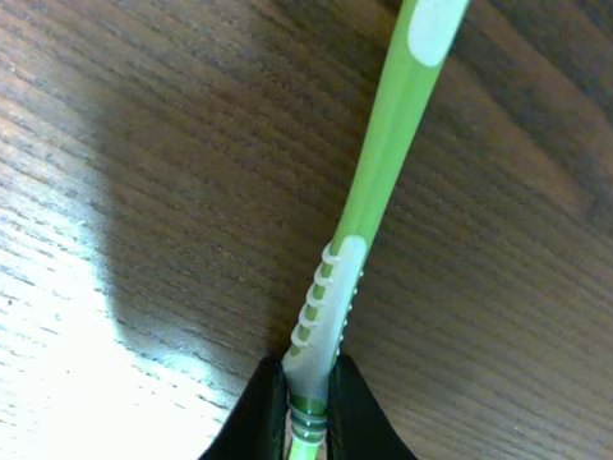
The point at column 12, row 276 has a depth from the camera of 8.1 cm.
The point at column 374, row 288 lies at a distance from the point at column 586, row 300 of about 5.3 cm.
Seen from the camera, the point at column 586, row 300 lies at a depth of 10.1 cm.
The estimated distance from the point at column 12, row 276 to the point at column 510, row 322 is 11.0 cm.
